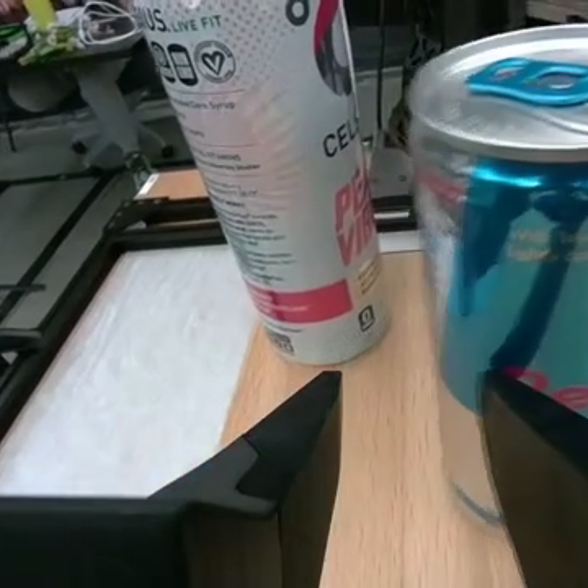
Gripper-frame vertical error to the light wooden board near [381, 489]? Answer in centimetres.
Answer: 6.6 centimeters down
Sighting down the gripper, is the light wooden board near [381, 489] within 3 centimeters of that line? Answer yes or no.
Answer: No
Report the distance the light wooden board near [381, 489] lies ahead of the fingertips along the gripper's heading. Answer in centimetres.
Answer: Around 5.0 centimeters
